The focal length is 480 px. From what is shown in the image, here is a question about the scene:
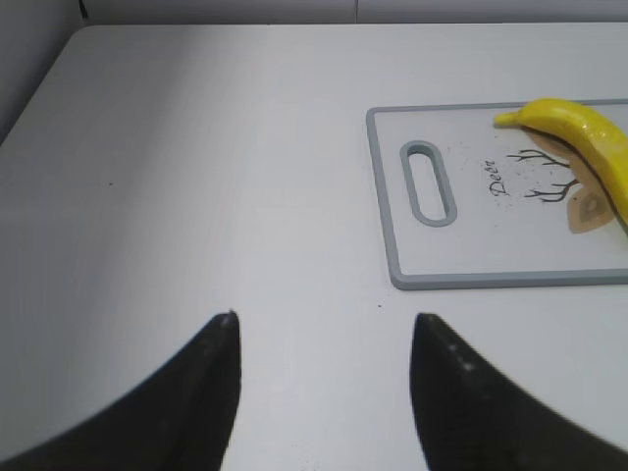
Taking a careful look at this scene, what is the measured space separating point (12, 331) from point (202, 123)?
10.55 inches

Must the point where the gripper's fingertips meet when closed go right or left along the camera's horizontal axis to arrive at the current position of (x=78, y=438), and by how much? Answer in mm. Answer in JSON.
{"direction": "left", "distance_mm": 35}

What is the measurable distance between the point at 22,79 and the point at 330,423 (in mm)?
522

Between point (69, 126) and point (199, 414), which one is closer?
point (199, 414)

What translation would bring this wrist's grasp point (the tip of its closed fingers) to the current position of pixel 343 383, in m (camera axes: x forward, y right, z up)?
(0.221, 0.017, -0.082)

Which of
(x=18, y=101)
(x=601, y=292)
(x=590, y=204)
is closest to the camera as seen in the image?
(x=601, y=292)

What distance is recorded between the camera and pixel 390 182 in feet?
1.501

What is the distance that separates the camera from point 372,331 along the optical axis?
36.6 centimetres

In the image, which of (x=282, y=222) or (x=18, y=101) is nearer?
(x=282, y=222)

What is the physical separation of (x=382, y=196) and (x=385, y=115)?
118mm

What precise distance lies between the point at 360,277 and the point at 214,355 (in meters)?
0.308

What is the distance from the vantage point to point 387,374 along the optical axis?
13.59 inches

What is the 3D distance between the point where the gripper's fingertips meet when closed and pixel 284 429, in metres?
0.230

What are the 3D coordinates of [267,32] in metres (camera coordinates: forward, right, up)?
(0.641, -0.065, 0.250)

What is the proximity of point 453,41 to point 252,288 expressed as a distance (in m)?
0.428

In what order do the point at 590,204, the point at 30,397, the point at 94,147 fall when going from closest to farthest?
the point at 30,397
the point at 590,204
the point at 94,147

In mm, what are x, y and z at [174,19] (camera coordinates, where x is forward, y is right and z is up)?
(690, -202, 288)

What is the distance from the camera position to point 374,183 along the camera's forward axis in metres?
0.463

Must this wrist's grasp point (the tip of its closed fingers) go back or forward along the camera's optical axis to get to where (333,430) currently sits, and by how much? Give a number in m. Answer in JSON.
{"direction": "forward", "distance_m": 0.201}

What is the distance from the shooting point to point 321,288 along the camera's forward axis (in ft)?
1.280

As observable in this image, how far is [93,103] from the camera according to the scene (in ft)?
1.806

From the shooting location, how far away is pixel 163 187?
0.465m

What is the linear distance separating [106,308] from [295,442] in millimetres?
182

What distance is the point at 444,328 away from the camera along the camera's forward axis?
4.31 inches

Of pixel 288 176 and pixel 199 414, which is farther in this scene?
pixel 288 176

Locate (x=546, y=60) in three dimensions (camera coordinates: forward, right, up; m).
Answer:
(0.586, 0.277, 0.195)

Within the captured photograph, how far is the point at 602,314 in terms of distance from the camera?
0.372 meters
